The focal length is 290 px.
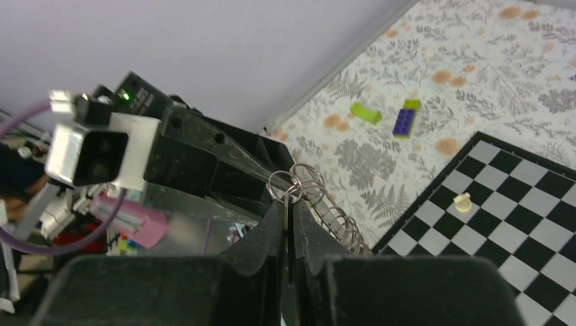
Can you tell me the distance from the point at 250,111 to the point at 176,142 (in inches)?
27.46

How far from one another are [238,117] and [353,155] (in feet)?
1.28

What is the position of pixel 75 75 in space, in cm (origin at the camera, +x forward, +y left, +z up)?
(63.4, 46.9, 19.9)

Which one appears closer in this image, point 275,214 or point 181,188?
point 275,214

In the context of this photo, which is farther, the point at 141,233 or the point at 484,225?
the point at 141,233

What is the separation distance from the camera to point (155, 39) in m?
0.66

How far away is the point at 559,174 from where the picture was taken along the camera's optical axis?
0.44 metres

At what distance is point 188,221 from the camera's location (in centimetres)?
83.9

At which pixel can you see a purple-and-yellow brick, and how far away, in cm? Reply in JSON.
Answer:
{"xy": [406, 118], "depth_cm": 62.1}

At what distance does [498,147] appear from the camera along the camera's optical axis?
499 mm

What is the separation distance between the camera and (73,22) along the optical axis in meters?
0.58

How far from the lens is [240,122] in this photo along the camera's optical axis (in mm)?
897

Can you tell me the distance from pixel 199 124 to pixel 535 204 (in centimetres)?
49.2

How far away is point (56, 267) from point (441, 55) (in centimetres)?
276.9

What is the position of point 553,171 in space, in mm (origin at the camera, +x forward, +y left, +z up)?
(443, -401, -8)

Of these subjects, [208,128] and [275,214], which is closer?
[275,214]

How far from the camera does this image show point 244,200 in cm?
22.6

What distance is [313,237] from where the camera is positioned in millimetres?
92
